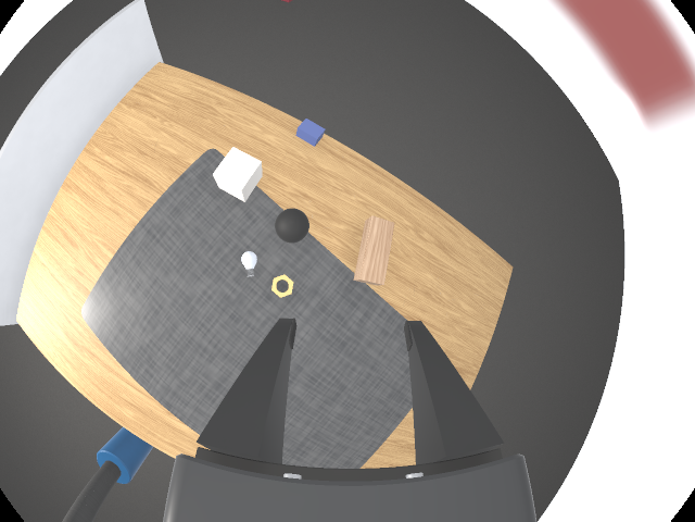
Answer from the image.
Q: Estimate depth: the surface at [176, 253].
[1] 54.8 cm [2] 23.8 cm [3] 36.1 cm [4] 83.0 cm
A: 3
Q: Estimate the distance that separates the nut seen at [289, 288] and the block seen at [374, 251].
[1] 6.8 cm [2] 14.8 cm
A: 2
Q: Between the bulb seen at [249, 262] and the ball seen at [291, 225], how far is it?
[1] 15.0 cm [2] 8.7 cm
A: 2
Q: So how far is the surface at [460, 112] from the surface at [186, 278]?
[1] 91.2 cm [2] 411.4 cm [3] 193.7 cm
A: 3
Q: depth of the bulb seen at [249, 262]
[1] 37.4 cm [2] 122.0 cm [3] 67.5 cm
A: 1
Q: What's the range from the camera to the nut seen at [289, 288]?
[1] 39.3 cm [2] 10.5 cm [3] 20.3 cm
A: 1
